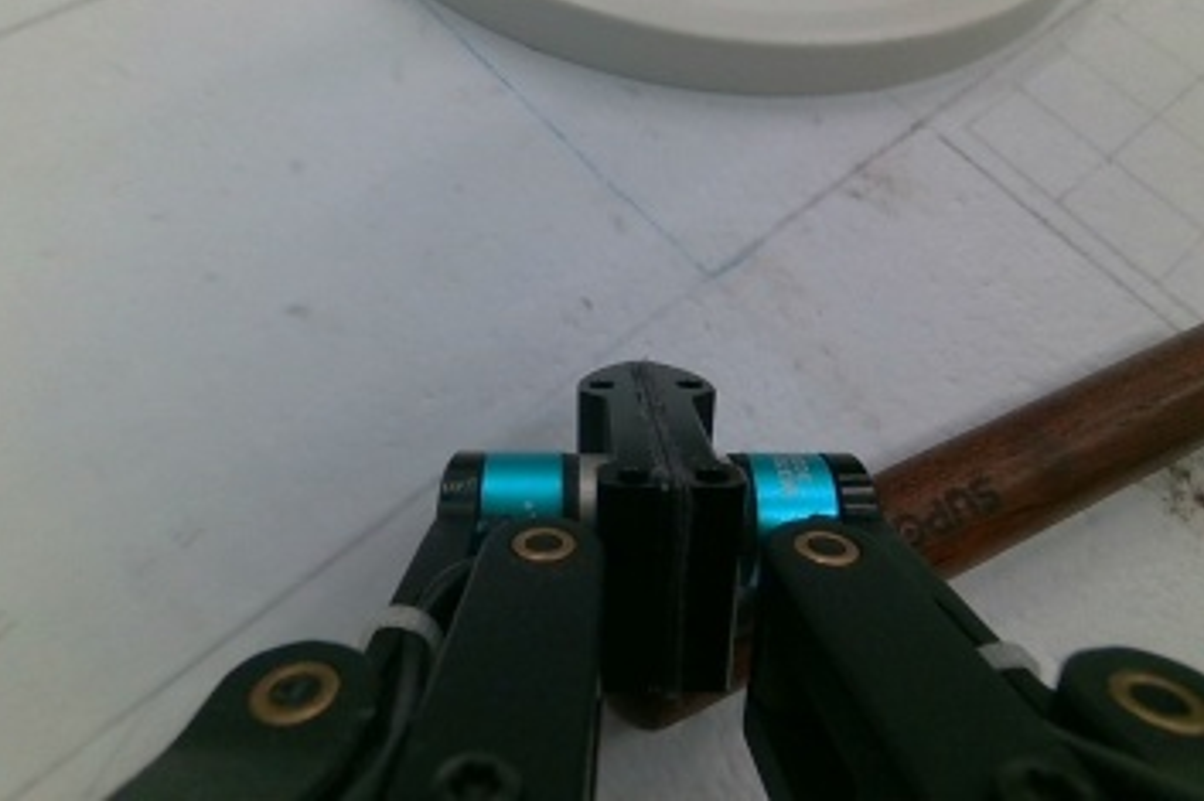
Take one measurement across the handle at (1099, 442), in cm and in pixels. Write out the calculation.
Real span ≈ 1.7 cm
Opposite edges: (1072, 388), (1121, 485)
Apparent span = √((1121 − 1072)² + (485 − 388)²) = 109 px
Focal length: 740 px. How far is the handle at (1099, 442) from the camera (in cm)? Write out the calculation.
Depth = focal length × real span ÷ apparent span = 740 × 1.7 ÷ 109 = 11.5 cm
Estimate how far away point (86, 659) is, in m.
0.10
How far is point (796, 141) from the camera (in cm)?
14.8
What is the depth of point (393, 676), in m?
0.06
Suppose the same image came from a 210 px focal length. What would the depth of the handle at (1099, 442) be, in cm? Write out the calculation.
Depth = focal length × real span ÷ apparent span = 210 × 1.7 ÷ 109 = 3.3 cm
